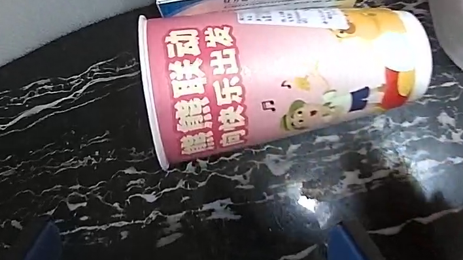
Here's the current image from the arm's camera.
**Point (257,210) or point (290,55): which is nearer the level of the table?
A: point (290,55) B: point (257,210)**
B: point (257,210)

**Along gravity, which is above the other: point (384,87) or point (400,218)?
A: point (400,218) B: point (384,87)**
B: point (384,87)

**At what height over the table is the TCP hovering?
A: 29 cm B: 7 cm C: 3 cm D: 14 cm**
D: 14 cm

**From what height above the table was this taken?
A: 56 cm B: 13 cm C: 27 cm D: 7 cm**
C: 27 cm

